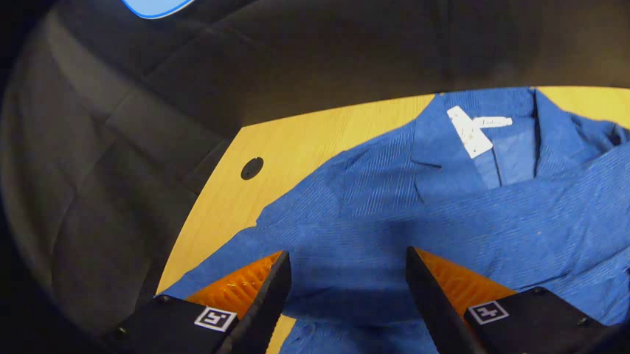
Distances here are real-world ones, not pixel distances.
The spot at pixel column 479, row 310 and the spot at pixel column 504, row 97 sit about 309 mm from each other.
The depth at the spot at pixel column 426, row 37 is 225 mm.
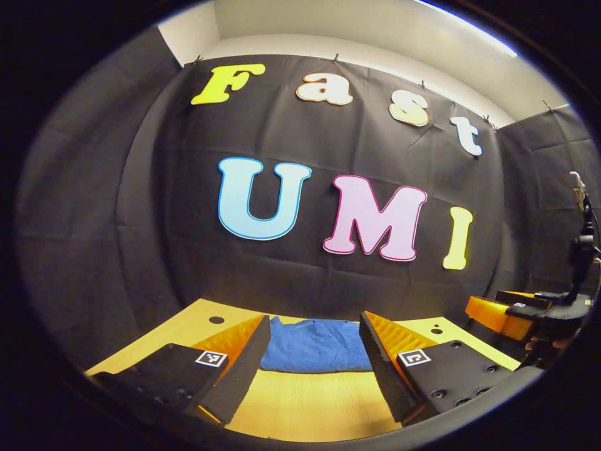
The spot at pixel column 290, row 356 and the spot at pixel column 395, row 283 sit about 495 mm from each other.
The depth at the spot at pixel column 446, row 196 is 667 mm.
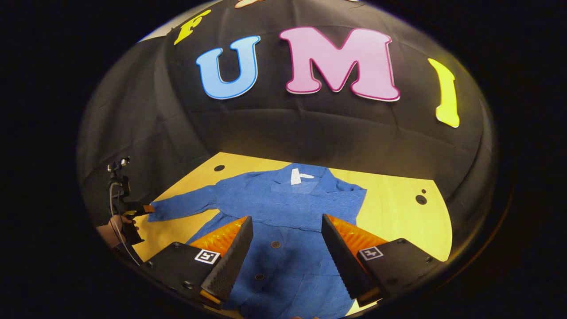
The spot at pixel column 265, row 103 and the spot at pixel column 230, row 102 sit about 166 mm from each other.
The depth at the spot at pixel column 265, row 103 is 466 mm.
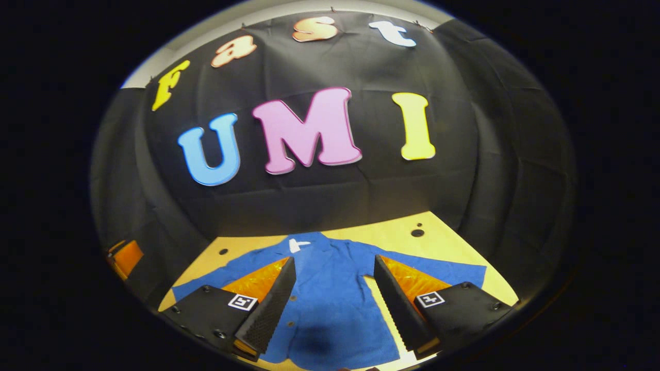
The spot at pixel column 339, row 236 and the spot at pixel column 293, row 90 sit about 654 mm from each other.
The depth at the spot at pixel column 293, row 90 is 473 mm.
